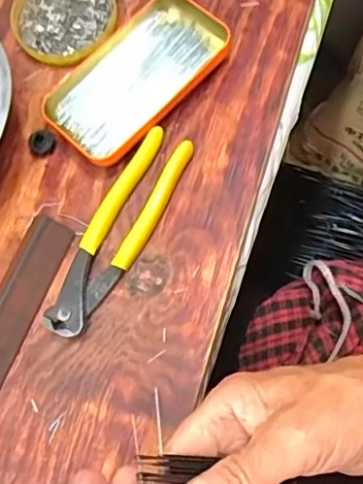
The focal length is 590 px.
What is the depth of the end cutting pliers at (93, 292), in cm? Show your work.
Edge pixels: (184, 140), (69, 339)
Actual span parallel to the image plane ≈ 16.2 cm
Apparent span = √((184 − 69)² + (339 − 140)²) = 230 px
Depth = focal length × actual span / apparent span = 590 × 16.2 / 230 = 41.6 cm
